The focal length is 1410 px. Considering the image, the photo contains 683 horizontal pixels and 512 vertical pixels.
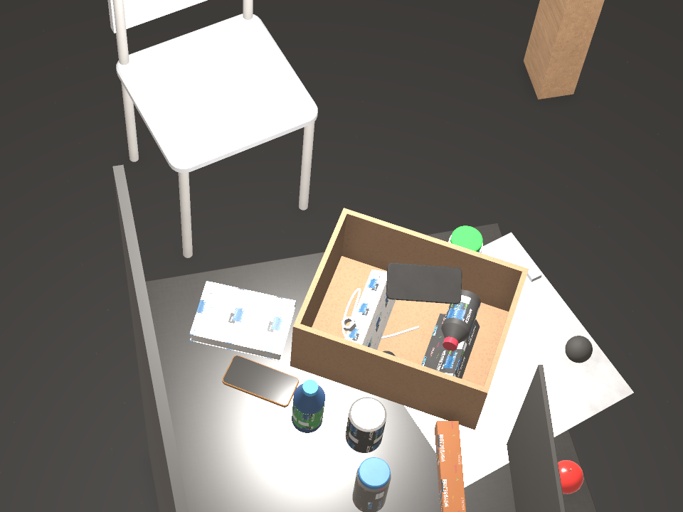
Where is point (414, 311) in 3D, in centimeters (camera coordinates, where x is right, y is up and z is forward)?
(15.5, -11.8, 299.1)

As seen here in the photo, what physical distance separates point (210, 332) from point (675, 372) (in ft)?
5.431

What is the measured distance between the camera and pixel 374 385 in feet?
9.355

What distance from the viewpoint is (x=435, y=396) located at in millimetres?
2799

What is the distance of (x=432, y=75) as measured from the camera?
4522 millimetres

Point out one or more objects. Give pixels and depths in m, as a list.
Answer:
- block (533, 272): 3.049 m
- ball (578, 349): 2.913 m

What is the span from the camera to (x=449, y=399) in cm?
278.8

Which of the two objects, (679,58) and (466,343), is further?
(679,58)

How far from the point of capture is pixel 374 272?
292.5 centimetres

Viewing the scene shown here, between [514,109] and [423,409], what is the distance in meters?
1.823

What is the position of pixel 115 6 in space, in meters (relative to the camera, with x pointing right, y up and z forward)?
(-0.589, 0.650, 3.679)

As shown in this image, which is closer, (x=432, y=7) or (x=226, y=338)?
(x=226, y=338)

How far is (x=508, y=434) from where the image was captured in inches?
112.56

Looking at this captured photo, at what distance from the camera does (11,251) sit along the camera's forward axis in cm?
408.0

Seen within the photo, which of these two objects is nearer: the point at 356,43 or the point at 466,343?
the point at 466,343

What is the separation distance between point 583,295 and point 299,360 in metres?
1.486

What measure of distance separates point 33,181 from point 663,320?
1.903 metres

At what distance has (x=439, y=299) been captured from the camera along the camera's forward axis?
286.6 cm
